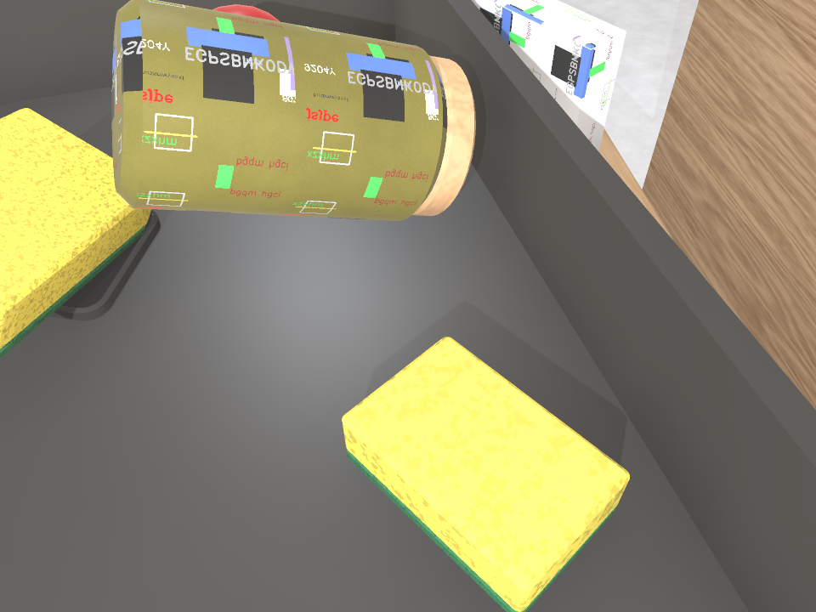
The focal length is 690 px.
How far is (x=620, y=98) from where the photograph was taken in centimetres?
156.9

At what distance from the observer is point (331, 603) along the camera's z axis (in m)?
0.229

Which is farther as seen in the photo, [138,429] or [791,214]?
[791,214]

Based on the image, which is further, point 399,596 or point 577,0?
point 577,0

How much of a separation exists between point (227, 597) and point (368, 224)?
7.53 inches

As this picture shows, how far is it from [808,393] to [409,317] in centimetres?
68.4

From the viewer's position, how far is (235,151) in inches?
10.49

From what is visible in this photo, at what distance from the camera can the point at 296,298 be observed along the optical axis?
0.322 metres

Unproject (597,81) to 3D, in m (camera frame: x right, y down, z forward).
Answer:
(0.098, -0.116, 0.356)

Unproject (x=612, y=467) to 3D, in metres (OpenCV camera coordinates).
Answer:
(0.068, 0.054, 0.231)

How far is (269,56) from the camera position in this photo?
0.268 meters

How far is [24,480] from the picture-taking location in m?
0.261

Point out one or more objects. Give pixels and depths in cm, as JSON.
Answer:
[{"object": "jar", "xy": [282, 118], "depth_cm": 26.9}]

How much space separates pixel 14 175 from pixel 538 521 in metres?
0.245

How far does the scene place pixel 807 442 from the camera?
186 millimetres

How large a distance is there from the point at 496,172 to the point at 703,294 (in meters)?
0.155

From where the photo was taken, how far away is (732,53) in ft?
2.846

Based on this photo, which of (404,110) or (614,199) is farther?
(404,110)
